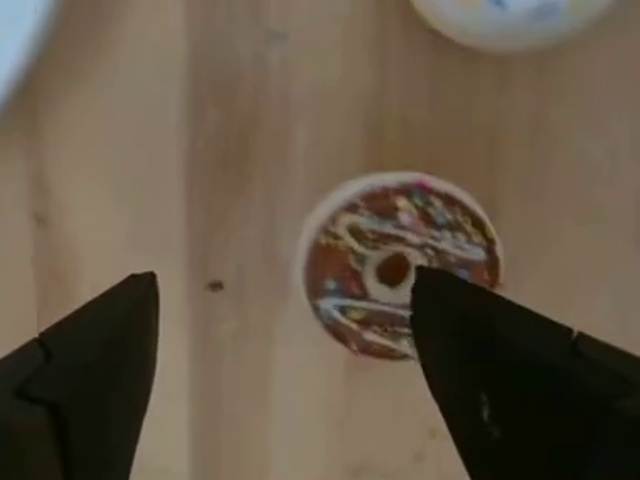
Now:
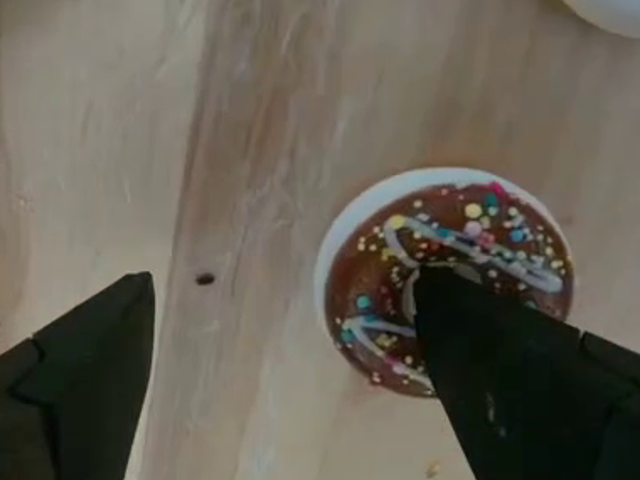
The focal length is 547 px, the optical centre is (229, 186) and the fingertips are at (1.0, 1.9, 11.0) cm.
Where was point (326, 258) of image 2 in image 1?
[302, 255]
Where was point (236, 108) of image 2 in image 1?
[218, 148]
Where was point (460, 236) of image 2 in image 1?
[396, 224]
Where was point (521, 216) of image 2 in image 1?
[442, 204]
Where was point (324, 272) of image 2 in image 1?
[301, 266]
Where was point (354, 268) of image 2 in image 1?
[320, 259]
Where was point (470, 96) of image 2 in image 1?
[393, 116]
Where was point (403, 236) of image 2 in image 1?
[352, 229]
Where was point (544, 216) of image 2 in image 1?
[464, 201]
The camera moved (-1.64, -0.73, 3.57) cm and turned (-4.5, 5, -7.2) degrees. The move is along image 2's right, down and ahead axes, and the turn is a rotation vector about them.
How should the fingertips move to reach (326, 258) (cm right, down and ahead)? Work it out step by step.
Match in image 1: (302, 255)
Lens distortion: small
Without the rotation = (302, 255) rotated by (4.5, -5, 7.2) degrees = (247, 217)
Disparity in x = 247 - 326 = -79 px
Pixels from centre = 247 - 229 = 18 px
Depth = (focal length × move right - pixels from centre × move ahead) / disparity = (547 × (-1.64) - 18 × 3.57) / (-79) = (-897.08 - 64.26) / (-79) = -961.34 / (-79) = 12.2 cm
Right of the camera = (x - centre x) × depth / focal length = (326 - 229) × 12.2 / 547 = 2.2 cm
Down from the camera = (y - centre y) × depth / focal length = (258 - 186) × 12.2 / 547 = 1.6 cm
From the fingertips = (right, down, depth) - fingertips = (2.2, 1.6, 12.2) - (1.0, 1.9, 11.0) = (1.2, -0.3, 1.2) cm
Between the fingers? maybe
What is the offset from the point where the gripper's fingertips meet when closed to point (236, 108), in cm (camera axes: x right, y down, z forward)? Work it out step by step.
Match in image 1: (218, 148)
Lens distortion: small
Without the rotation = (218, 148) rotated by (4.5, -5, 7.2) degrees = (177, 100)
Disparity in x = 177 - 236 = -59 px
Pixels from centre = 177 - 229 = -52 px
Depth = (focal length × move right - pixels from centre × move ahead) / disparity = (547 × (-1.64) - (-52) × 3.57) / (-59) = (-897.08 - (-185.64)) / (-59) = -711.44 / (-59) = 12.1 cm
Right of the camera = (x - centre x) × depth / focal length = (236 - 229) × 12.1 / 547 = 0.2 cm
Down from the camera = (y - centre y) × depth / focal length = (108 - 186) × 12.1 / 547 = -1.7 cm
From the fingertips = (right, down, depth) - fingertips = (0.2, -1.7, 12.1) - (1.0, 1.9, 11.0) = (-0.8, -3.6, 1.1) cm
Between the fingers? no
